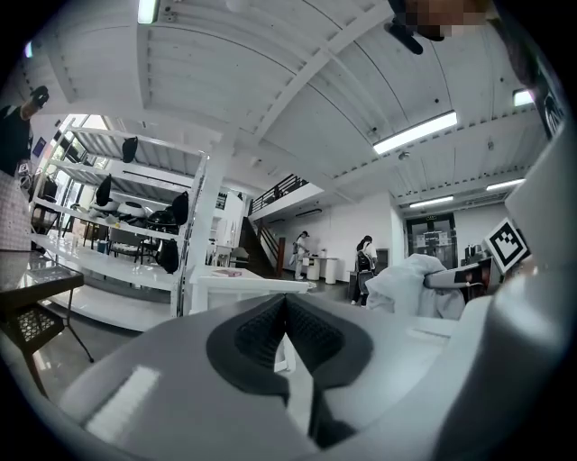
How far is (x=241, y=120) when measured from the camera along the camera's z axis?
1.75 m

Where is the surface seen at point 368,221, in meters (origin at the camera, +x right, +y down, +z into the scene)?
(2.295, -0.174, 3.475)

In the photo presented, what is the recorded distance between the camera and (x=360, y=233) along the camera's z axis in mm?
3611

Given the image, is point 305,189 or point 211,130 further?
point 305,189

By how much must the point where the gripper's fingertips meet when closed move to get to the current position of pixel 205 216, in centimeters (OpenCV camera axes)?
(-99.9, -19.5, 140.2)

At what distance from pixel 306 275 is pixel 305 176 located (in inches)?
135.65

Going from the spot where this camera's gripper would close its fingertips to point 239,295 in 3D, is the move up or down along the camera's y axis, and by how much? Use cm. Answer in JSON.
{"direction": "down", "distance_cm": 20.2}

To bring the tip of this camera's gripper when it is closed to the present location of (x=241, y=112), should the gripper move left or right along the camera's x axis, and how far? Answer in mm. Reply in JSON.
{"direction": "left", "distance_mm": 678}

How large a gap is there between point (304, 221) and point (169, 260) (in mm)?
4971

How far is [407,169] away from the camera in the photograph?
2.26m

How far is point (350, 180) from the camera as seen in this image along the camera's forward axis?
2.80 m

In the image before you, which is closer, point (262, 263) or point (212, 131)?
point (212, 131)

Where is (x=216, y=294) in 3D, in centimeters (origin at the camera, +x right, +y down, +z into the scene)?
(-25.4, 24.5, 43.6)

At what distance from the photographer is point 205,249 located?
1.47 metres

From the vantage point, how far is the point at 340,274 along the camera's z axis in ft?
12.63

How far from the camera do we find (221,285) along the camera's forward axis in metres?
0.43

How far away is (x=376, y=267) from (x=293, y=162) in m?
3.16

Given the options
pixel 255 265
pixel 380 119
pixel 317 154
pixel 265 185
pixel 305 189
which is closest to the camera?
pixel 380 119

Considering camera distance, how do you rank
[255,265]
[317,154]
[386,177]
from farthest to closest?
1. [255,265]
2. [386,177]
3. [317,154]

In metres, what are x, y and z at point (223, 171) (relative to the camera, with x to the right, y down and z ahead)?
(-0.865, -0.777, 1.684)

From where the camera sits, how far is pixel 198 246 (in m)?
1.43

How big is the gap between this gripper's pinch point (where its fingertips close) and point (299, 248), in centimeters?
444.9

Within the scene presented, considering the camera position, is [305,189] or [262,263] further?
[262,263]

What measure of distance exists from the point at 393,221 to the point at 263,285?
3926mm

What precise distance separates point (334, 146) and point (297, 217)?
390.3 centimetres

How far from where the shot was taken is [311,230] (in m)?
5.14

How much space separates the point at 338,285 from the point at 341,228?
1.78 m
